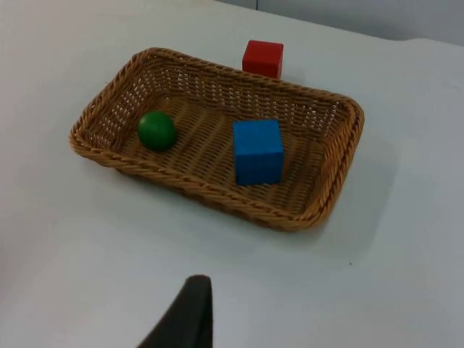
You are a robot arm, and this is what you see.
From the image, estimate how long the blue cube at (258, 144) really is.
0.070 meters
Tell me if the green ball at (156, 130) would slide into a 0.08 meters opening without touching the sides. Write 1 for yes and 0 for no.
1
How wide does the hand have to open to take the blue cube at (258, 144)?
0.050 meters
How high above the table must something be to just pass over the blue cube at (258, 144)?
0.066 meters
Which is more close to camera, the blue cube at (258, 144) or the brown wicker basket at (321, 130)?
the blue cube
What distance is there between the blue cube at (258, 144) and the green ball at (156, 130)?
0.129 meters
